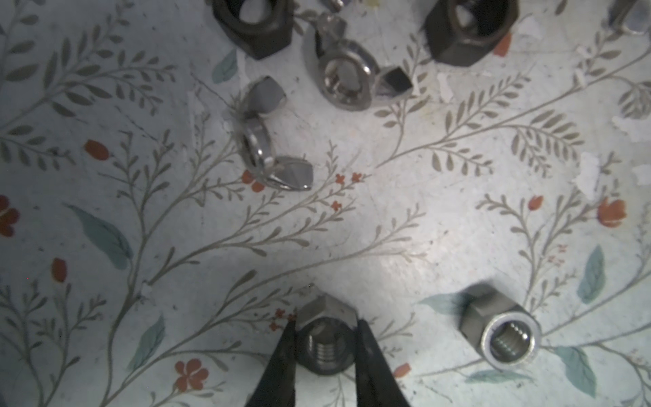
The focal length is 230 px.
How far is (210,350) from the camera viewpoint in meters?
0.10

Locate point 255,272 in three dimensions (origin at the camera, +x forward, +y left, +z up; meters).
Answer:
(0.093, 0.028, -0.026)

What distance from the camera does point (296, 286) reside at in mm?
94

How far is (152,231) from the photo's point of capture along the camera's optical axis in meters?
0.09

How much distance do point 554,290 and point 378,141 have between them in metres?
0.10

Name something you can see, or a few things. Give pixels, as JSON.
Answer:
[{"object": "silver hexagonal nut", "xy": [326, 317]}]

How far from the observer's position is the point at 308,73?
8.3cm

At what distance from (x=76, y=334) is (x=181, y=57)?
0.11m

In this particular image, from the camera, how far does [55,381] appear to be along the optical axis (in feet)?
0.32

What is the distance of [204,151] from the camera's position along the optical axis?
8.6 centimetres

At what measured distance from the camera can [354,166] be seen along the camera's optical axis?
0.09m

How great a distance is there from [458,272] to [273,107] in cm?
9.4

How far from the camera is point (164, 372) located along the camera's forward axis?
97mm

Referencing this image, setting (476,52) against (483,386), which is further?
(483,386)

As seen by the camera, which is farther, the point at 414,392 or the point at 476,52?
the point at 414,392

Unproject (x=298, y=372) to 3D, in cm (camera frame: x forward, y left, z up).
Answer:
(9.9, 1.2, -6.9)

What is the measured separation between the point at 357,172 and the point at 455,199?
0.04 metres
